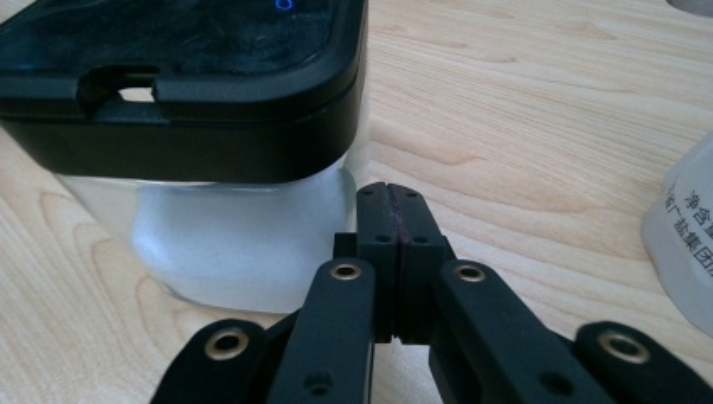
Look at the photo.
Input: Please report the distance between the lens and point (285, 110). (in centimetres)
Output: 6.1
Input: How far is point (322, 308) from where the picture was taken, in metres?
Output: 0.062
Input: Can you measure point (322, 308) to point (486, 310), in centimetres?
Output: 2.7
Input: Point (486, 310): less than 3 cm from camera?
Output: no
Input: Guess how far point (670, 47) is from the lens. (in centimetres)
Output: 23.1
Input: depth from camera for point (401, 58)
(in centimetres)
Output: 23.1
